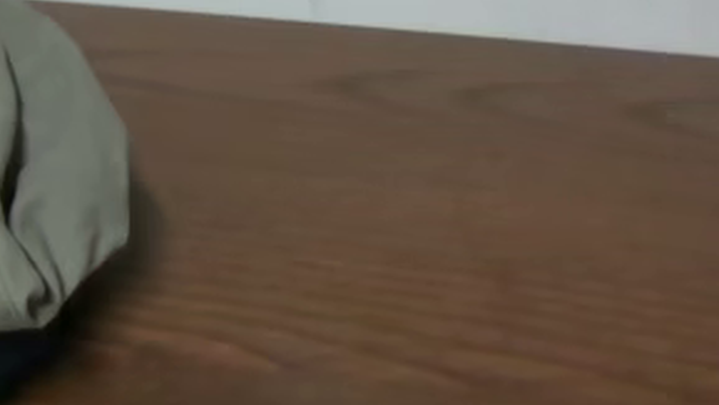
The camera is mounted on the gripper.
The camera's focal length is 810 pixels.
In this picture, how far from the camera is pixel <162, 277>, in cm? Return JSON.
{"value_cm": 36.4}

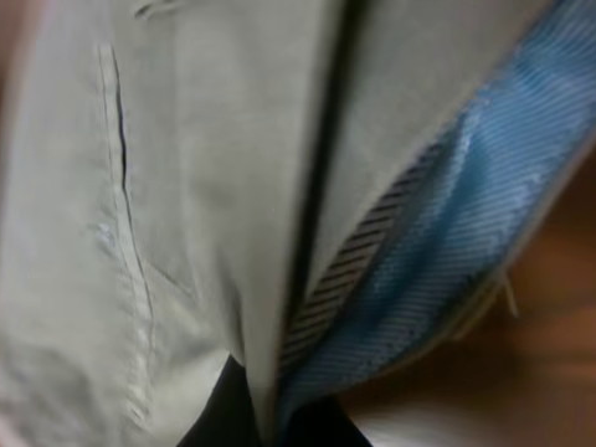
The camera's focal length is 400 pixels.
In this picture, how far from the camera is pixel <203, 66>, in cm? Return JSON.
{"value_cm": 23.5}

